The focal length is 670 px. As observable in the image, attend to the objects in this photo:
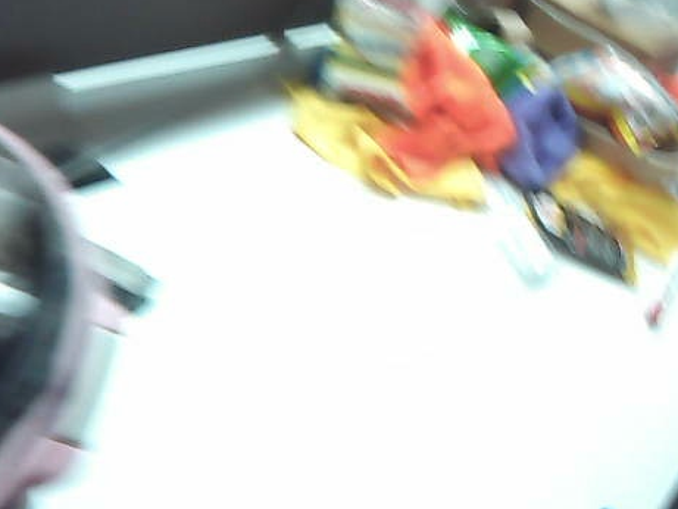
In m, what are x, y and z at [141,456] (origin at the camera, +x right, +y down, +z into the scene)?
(-0.137, 0.142, 0.478)

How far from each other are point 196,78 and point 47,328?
61.0 cm

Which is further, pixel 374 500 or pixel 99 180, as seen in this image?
pixel 99 180

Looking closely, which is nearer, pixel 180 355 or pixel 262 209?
pixel 180 355

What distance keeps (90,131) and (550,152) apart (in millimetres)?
520

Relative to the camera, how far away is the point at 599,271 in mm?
771

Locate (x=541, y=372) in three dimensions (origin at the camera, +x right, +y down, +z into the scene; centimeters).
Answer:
(20.0, 11.7, 64.1)

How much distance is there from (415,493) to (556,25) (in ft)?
2.51

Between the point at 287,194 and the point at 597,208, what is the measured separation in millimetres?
387

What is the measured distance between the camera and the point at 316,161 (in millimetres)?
764

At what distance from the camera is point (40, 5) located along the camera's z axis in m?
0.62

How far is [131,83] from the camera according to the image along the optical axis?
2.456 ft

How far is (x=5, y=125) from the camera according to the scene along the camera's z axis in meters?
0.64

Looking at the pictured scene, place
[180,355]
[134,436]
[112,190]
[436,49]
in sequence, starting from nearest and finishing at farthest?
1. [134,436]
2. [180,355]
3. [112,190]
4. [436,49]

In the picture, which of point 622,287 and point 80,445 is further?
point 622,287

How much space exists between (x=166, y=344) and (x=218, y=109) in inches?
12.93

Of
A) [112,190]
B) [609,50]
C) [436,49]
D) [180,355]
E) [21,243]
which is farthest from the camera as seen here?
[609,50]

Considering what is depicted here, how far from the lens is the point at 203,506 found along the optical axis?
466 mm

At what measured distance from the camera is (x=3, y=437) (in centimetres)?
20.7

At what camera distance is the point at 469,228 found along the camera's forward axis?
2.506 feet

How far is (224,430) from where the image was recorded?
1.668ft

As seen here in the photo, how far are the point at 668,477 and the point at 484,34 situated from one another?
1.826 ft

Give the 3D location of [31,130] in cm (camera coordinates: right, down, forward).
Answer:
(-28.5, -11.5, 66.0)
